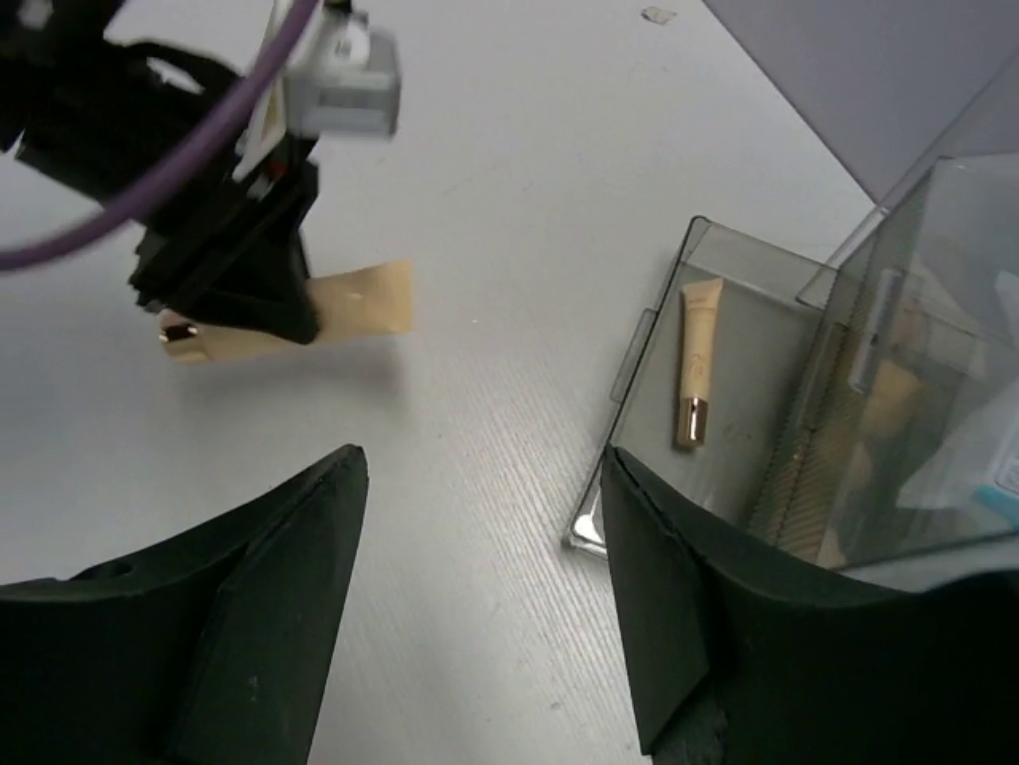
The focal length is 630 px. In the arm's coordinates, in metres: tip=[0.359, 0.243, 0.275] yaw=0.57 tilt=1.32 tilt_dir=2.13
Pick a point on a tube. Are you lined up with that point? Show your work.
Tube: at (702, 295)
Going straight down, the gripper lands at: (475, 592)
Gap right in the picture: about 0.154 m
Gap up in the picture: about 0.202 m
Picture right, in the arm's axes = (cos(yaw), sin(yaw)) = (cos(0.57), sin(0.57)) = (0.842, 0.540)
Picture up, in the arm's axes = (-sin(yaw), cos(yaw)) = (-0.540, 0.842)
Move = gap right * picture right + gap up * picture up = 0.154 * (0.842, 0.540) + 0.202 * (-0.540, 0.842) = (0.021, 0.253) m
New position = tip + move = (0.359, 0.243) + (0.021, 0.253) = (0.380, 0.496) m
Length of the move = sqrt(0.021^2 + 0.253^2) = 0.254 m
Lined up (within 0.02 m)? 0.254 >= 0.02, so no
